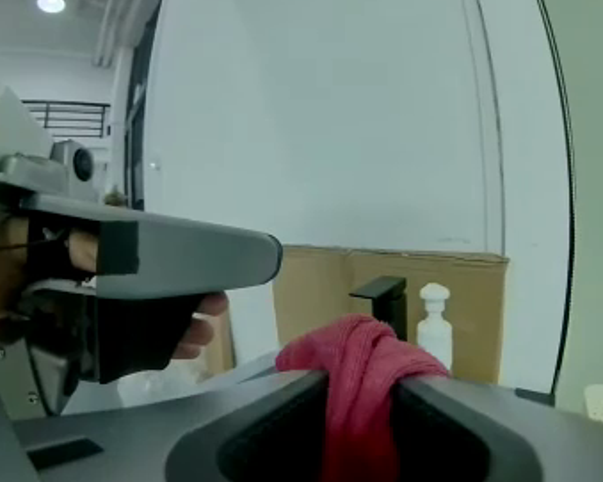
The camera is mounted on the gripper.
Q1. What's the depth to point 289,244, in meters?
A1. 0.724 m

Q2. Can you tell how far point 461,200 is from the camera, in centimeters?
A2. 39.0 cm

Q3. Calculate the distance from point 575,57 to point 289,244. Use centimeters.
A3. 81.4 cm

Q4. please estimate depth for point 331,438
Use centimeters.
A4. 9.4 cm

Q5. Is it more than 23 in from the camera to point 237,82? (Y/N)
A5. Y

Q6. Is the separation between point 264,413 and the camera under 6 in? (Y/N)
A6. Y

